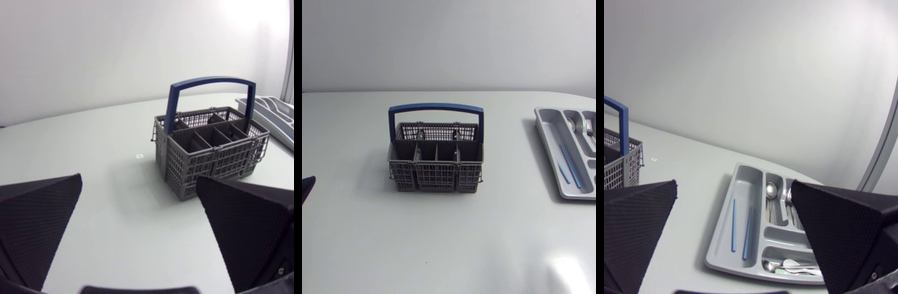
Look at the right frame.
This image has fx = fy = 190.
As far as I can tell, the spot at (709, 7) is 60.7 cm from the camera.
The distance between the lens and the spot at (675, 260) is 25.3 cm.
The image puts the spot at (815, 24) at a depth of 64.1 cm.
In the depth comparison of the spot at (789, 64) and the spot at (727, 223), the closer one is the spot at (727, 223).
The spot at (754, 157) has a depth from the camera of 84.0 cm.
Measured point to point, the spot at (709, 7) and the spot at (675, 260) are 85.8 cm apart.
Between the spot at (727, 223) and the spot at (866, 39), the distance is 95.2 cm.
